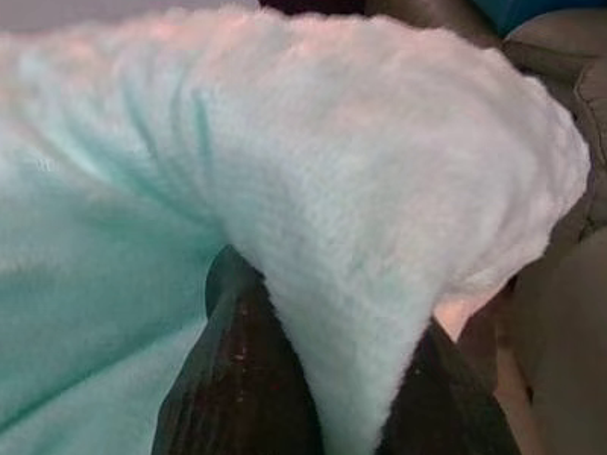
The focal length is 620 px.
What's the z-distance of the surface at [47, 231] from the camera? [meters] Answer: 0.10
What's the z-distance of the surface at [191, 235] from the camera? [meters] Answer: 0.10
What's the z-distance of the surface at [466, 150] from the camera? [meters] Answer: 0.07
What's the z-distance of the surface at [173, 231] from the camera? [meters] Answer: 0.10
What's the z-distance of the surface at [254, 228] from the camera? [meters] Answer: 0.07
